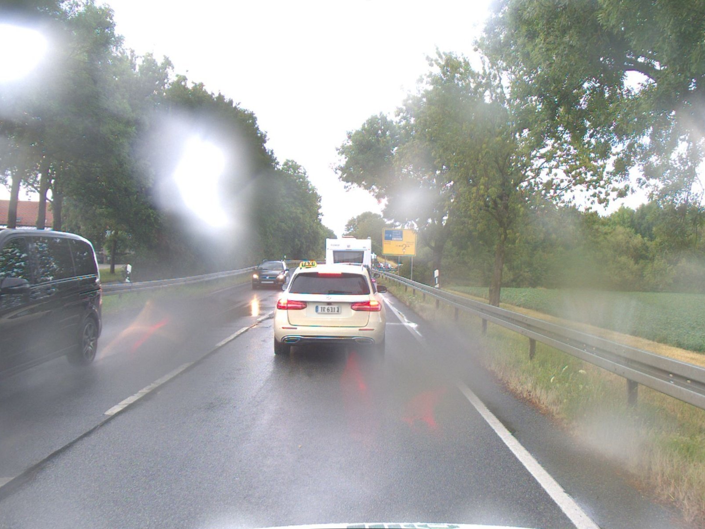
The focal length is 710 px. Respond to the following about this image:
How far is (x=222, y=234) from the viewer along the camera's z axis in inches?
1876

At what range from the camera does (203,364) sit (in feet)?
36.2

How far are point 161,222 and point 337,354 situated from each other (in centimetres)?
2713

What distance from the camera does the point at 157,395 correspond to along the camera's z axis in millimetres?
8209

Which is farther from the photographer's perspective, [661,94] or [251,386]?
[251,386]

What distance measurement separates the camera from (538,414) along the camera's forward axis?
7431mm

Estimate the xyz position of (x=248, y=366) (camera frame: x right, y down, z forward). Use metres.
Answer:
(-1.58, 1.48, 10.83)

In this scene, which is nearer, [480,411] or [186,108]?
[480,411]

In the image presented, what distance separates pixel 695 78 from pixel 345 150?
1641 inches

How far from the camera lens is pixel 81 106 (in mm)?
28491

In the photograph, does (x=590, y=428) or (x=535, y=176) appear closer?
(x=590, y=428)

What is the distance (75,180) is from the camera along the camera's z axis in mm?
32592

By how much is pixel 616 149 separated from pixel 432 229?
2911cm

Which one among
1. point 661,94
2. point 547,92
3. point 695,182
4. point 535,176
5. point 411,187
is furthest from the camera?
point 411,187

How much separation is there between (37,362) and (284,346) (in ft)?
12.7

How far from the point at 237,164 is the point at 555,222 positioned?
64.1 ft

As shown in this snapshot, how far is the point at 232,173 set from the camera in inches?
1594

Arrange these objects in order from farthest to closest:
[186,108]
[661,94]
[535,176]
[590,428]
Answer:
[186,108], [535,176], [661,94], [590,428]

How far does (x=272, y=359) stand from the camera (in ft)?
36.0

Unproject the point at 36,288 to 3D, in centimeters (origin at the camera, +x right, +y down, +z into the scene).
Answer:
(-365, 27, 830)

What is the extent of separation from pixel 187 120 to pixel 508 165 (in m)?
16.5

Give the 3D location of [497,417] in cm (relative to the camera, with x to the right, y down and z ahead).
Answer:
(148, 150, 727)

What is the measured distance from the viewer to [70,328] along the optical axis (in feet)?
30.7
